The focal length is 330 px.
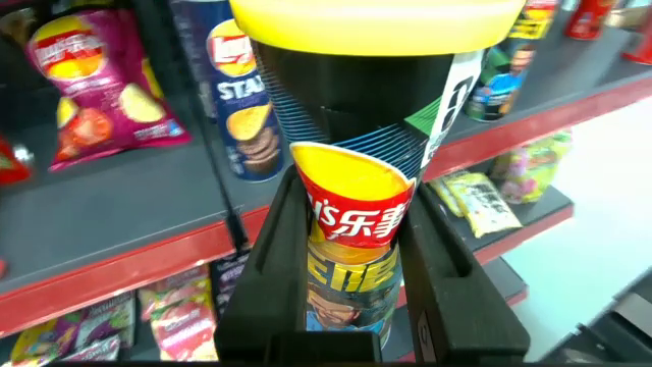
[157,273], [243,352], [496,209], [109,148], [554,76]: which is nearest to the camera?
[243,352]

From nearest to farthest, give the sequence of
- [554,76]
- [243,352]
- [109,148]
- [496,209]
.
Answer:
1. [243,352]
2. [109,148]
3. [554,76]
4. [496,209]

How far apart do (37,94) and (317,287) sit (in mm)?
557

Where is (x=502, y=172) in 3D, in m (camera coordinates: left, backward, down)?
(-0.486, -0.906, -0.050)

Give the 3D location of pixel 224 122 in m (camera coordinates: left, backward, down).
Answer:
(0.104, -0.344, -0.071)

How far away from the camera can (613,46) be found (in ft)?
2.13

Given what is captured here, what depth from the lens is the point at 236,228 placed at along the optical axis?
35.8 centimetres

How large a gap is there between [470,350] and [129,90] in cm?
46.3

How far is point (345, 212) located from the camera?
0.09 metres

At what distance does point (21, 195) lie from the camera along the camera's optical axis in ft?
1.27

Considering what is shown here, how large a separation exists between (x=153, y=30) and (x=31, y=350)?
647 millimetres

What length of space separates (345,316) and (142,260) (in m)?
0.28

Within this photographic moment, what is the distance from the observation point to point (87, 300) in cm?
32.5

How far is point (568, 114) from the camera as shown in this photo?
0.51 meters

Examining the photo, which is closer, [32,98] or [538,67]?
[32,98]

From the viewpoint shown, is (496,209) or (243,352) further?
(496,209)

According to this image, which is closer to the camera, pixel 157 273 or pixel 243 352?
pixel 243 352

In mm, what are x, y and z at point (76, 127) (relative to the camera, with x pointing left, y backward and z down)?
(300, -398, -77)

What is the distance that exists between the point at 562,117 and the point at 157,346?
825 millimetres

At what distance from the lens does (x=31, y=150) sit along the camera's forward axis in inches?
17.26

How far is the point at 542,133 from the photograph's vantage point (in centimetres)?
49.8

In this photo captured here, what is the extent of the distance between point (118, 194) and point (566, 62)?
75.1 cm

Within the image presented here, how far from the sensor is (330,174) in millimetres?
78
